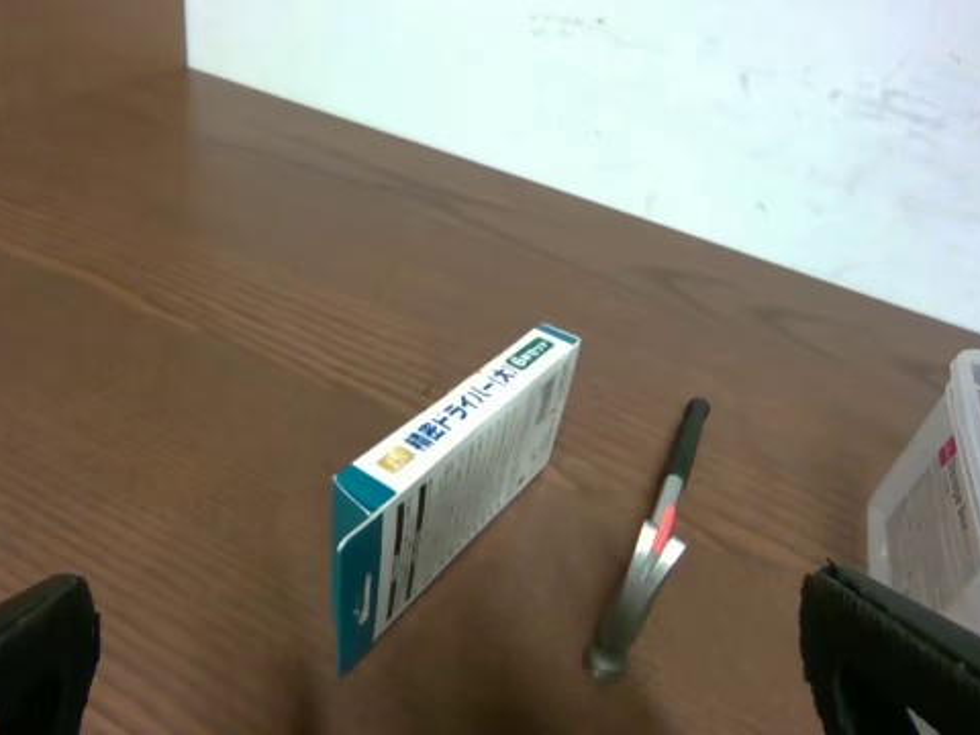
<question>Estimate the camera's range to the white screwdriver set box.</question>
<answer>I'd say 21.7 centimeters.</answer>
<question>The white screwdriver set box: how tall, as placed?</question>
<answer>It stands 7.9 centimeters high.</answer>
